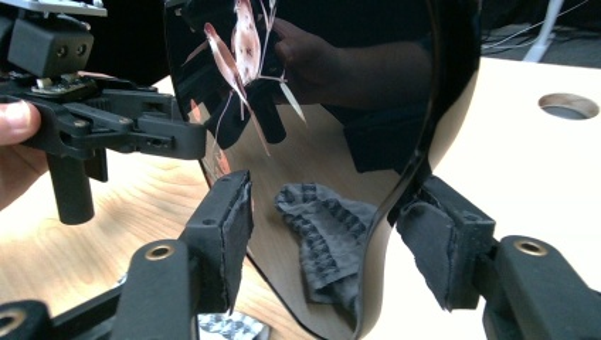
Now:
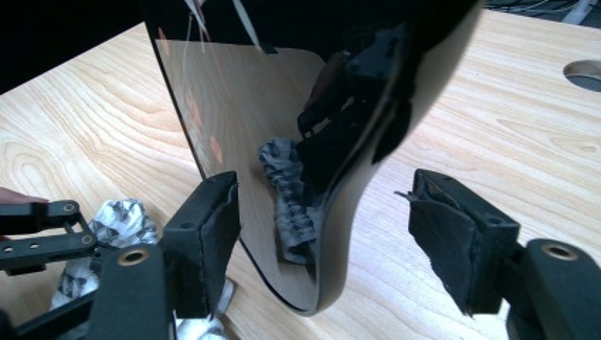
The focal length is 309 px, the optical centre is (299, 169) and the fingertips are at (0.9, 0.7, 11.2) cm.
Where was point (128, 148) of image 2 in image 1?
[149, 204]
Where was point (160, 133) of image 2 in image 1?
[179, 188]
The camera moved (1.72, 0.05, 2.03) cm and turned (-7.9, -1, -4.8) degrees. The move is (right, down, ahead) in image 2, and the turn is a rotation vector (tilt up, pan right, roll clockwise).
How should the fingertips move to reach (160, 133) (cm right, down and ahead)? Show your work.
Match in image 1: (179, 188)
Lens distortion: small
Corrected for the turn = (179, 188) rotated by (7.9, 1, 4.8) degrees = (185, 136)
Disparity in x = 185 - 160 = 25 px
Pixels from centre = 185 - 299 = -114 px
Depth = (focal length · move right - pixels from centre · move ahead) / disparity = (309 · 1.72 - (-114) · 2.03) / 25 = (531.48 - (-231.42)) / 25 = 762.9 / 25 = 30.5 cm
Right of the camera = (x - centre x) · depth / focal length = (160 - 299) · 30.5 / 309 = -13.7 cm
Down from the camera = (y - centre y) · depth / focal length = (133 - 169) · 30.5 / 309 = -3.6 cm
From the fingertips = (right, down, depth) - fingertips = (-13.7, -3.6, 30.5) - (0.9, 0.7, 11.2) = (-14.6, -4.3, 19.3) cm
If I closed now, would that point be between the fingertips? no
